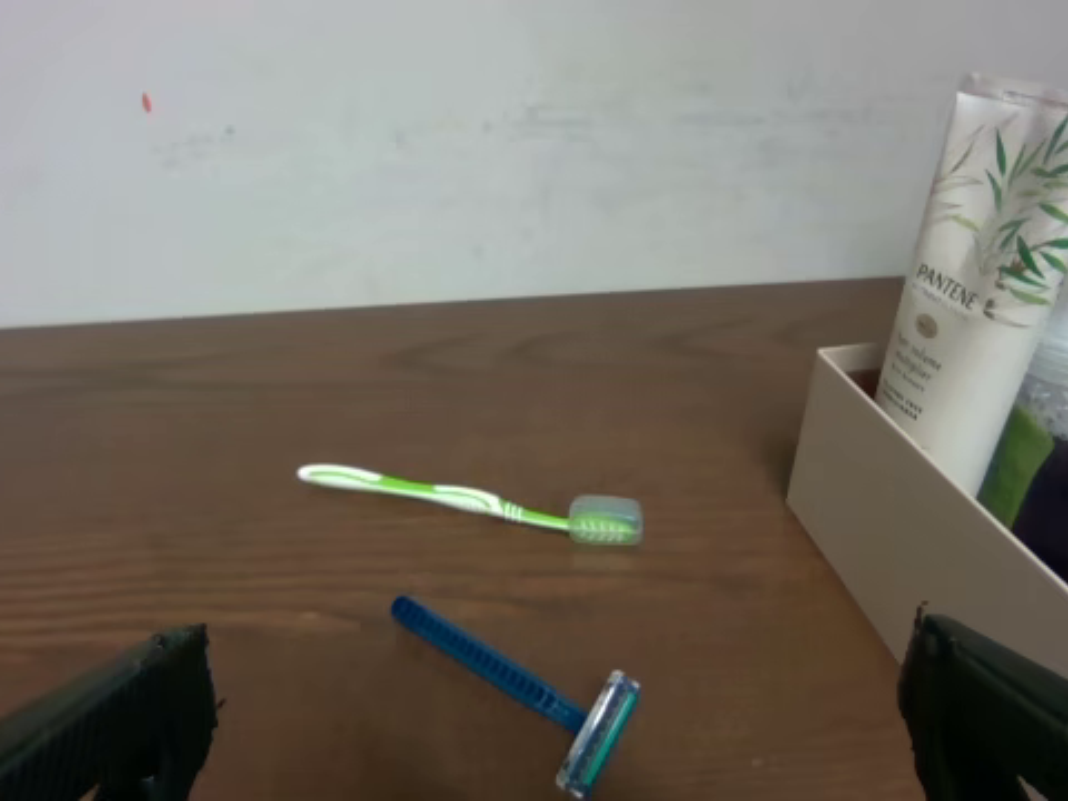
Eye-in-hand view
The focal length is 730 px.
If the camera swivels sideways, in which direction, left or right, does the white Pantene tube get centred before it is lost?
right
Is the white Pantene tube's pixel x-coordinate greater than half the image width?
yes
